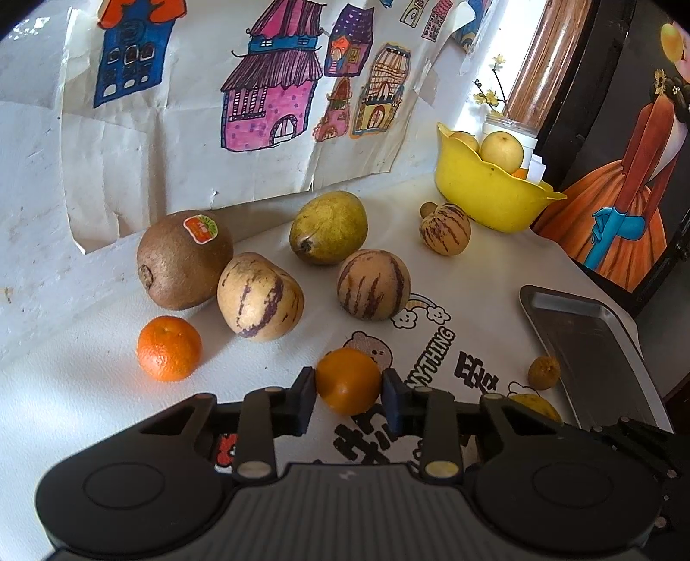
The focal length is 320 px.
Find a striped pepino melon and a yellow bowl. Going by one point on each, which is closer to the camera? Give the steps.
Striped pepino melon: pixel (374, 277), depth ~ 19.8 cm
Yellow bowl: pixel (506, 203), depth ~ 37.1 cm
Compare the depths: 19.8 < 37.1
Closer: striped pepino melon
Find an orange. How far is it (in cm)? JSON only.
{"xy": [168, 347], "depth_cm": 13.1}
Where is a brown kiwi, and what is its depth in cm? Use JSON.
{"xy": [183, 254], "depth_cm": 15.0}
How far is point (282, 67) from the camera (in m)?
0.162
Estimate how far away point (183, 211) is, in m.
0.163
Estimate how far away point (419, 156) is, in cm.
44.6
